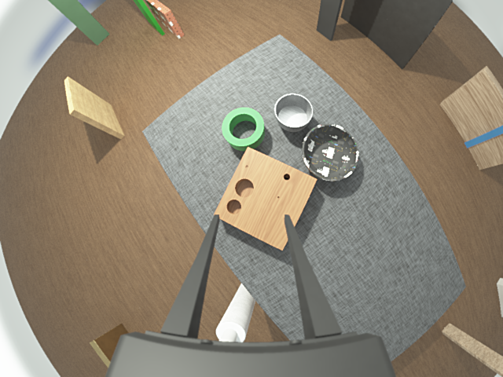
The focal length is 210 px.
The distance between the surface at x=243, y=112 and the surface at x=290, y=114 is 0.139 m.
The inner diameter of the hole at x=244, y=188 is 0.047 m.
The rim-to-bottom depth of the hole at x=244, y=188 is 0.025 m.
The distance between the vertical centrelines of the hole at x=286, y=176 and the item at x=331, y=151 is 0.137 m.
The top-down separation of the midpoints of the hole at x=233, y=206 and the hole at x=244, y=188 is 0.054 m.
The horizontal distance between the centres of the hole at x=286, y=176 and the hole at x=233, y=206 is 0.150 m.
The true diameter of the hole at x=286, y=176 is 0.017 m.
